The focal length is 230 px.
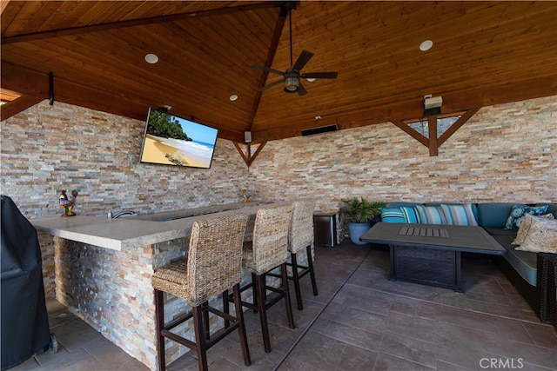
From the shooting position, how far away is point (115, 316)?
6.68ft

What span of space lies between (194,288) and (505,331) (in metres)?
2.65

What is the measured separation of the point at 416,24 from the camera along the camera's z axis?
343 centimetres

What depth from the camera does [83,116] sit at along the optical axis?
3.57m

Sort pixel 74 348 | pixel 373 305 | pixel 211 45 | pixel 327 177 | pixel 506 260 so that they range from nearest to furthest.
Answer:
pixel 74 348 < pixel 373 305 < pixel 506 260 < pixel 211 45 < pixel 327 177

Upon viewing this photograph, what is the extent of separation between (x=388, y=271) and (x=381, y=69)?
3.52 metres

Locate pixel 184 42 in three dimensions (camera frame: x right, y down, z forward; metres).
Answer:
(-1.42, -2.17, 3.53)

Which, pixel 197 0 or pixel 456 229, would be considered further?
pixel 456 229

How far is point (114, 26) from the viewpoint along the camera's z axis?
2807 mm

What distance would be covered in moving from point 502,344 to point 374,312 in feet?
3.19

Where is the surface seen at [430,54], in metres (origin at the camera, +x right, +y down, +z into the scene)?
(2.51, -2.17, 3.85)

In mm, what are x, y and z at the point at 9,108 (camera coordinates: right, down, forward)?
(-3328, -957, 2879)

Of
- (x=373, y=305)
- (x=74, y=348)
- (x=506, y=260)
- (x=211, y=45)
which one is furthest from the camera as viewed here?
(x=211, y=45)

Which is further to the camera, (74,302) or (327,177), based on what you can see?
(327,177)

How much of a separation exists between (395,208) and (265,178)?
353 centimetres

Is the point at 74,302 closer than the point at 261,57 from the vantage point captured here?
Yes

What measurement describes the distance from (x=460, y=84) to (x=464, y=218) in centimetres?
246

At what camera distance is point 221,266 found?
163 centimetres

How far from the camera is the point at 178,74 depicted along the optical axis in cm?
404

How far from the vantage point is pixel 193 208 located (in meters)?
5.17

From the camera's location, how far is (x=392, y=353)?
5.97 feet

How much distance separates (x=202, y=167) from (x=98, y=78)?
240cm

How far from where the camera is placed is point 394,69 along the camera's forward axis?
422cm
